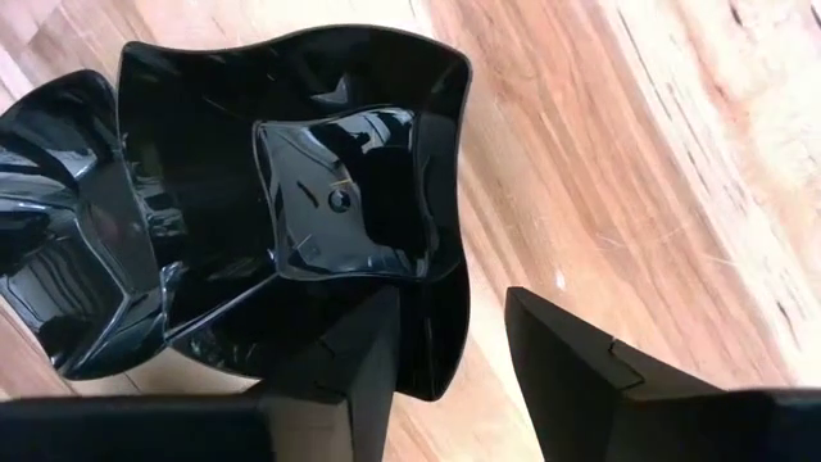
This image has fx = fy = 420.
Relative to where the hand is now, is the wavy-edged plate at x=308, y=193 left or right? left
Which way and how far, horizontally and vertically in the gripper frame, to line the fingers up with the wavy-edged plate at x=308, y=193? left by 1.8 inches, up by 0.8 inches
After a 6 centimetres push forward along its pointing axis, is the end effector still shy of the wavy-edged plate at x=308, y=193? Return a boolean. false
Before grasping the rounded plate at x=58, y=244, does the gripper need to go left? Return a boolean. true
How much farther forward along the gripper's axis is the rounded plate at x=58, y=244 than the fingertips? ~1.6 inches
